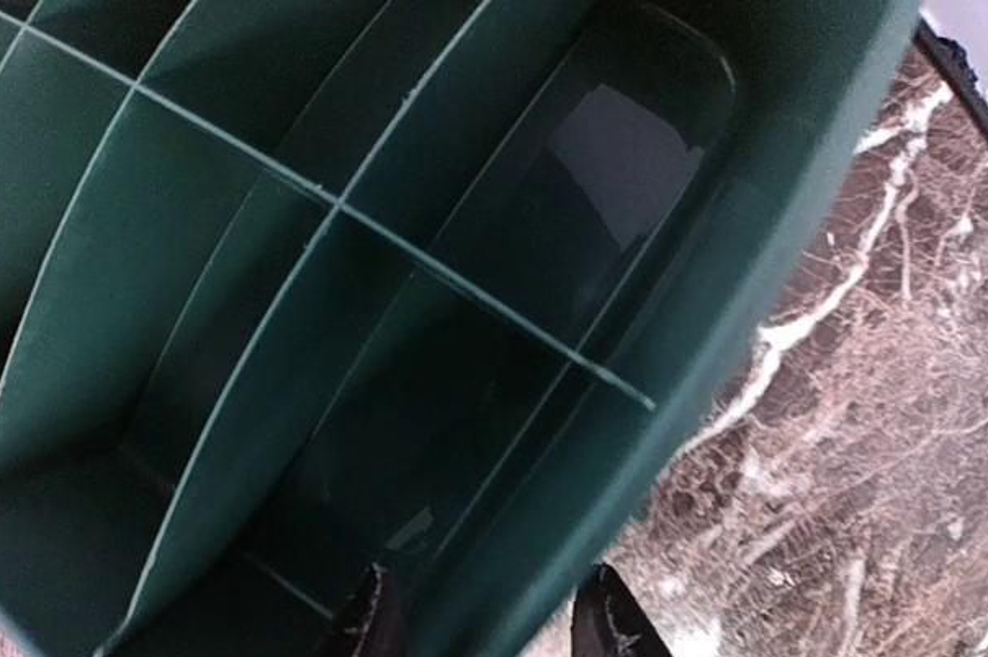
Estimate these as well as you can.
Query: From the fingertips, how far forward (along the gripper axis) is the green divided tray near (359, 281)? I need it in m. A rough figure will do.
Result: 0.06 m.
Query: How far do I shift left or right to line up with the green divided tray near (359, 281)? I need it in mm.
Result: Left 30 mm.
